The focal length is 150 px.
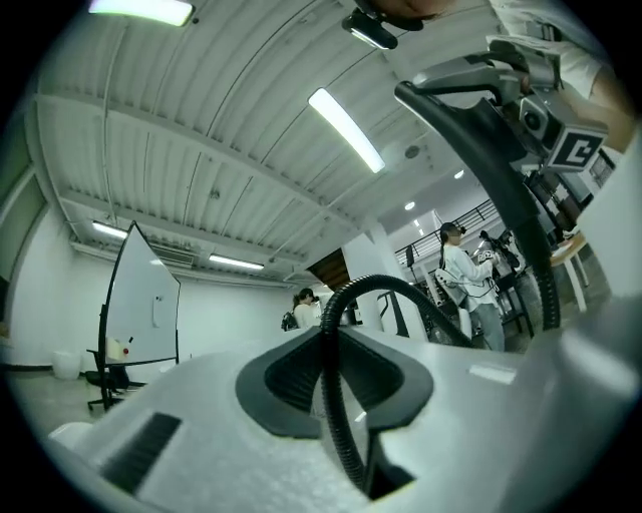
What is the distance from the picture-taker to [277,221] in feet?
8.469

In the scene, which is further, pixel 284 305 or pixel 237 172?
pixel 284 305

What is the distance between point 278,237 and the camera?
2.978m

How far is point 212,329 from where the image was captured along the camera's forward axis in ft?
9.040

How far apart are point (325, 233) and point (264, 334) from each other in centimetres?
304.6

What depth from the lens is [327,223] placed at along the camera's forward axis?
9.601 feet

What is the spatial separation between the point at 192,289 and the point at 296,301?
9.529 feet

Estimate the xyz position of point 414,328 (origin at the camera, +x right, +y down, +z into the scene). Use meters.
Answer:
(1.299, 1.068, 1.856)

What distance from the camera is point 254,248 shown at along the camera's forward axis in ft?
9.554

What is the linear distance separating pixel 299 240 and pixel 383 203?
6.119 feet

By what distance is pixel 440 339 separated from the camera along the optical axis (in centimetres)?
172.9

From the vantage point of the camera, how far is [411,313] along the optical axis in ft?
6.360

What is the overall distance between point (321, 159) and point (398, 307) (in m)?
2.663

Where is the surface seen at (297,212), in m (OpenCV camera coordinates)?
(-0.456, -0.704, 2.508)

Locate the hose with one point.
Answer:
(347, 290)

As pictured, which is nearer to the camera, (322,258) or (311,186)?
(311,186)

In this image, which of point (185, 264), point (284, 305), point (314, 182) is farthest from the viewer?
point (284, 305)

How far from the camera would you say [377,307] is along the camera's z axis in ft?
9.256
